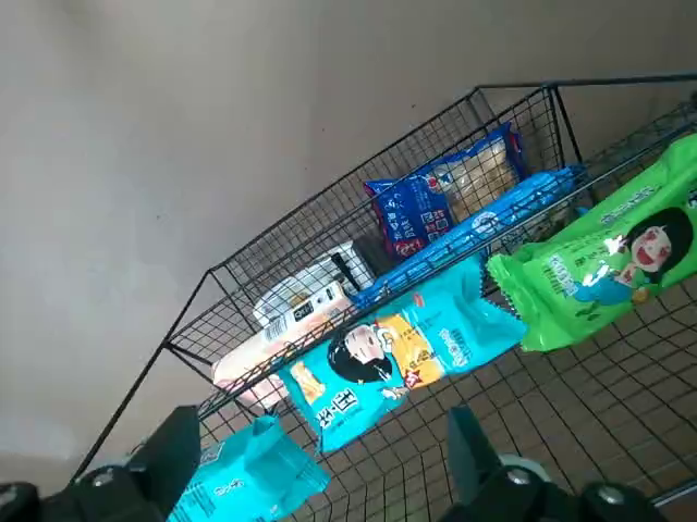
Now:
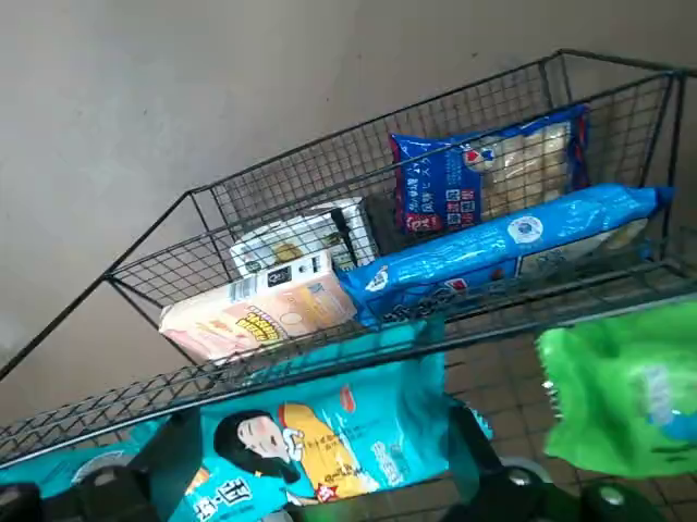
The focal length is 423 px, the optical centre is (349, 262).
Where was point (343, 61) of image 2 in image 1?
[311, 136]
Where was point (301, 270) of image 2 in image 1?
[319, 301]
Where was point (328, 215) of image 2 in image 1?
[329, 261]
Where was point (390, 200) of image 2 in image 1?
[378, 237]
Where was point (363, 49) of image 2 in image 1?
[324, 123]
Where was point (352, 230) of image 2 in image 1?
[352, 268]
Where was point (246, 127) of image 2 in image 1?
[244, 207]
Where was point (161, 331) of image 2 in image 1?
[215, 383]
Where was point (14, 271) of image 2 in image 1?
[63, 383]
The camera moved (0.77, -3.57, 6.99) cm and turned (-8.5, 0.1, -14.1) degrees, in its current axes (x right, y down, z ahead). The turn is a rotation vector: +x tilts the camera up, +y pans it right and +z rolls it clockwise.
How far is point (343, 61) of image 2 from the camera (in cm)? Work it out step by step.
In image 1: (311, 136)
Lens distortion: small
Without the rotation = (311, 136) rotated by (8.5, -0.1, 14.1) degrees = (350, 59)
Parallax in x = 350 - 343 = 7 px, too small to triangulate
Estimated depth: about 46.1 cm
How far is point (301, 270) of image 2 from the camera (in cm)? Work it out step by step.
In image 1: (319, 301)
Lens distortion: small
Without the rotation = (319, 301) rotated by (8.5, -0.1, 14.1) degrees = (317, 230)
Parallax in y = 230 - 270 = -40 px
Pixels from centre = 230 - 262 = -32 px
Depth = (focal length * move down - pixels from centre * move ahead) / parallax = (423 * (-3.57) - (-32) * 6.99) / (-40) = (-1510.11 - (-223.68)) / (-40) = -1286.43 / (-40) = 32.2 cm
